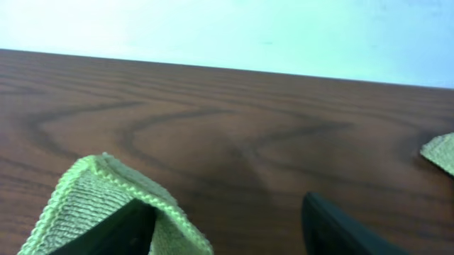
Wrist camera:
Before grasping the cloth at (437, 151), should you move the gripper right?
Yep

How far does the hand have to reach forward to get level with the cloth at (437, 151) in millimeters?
82 mm

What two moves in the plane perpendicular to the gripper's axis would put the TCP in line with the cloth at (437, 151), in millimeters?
Right by 164 mm / down by 20 mm

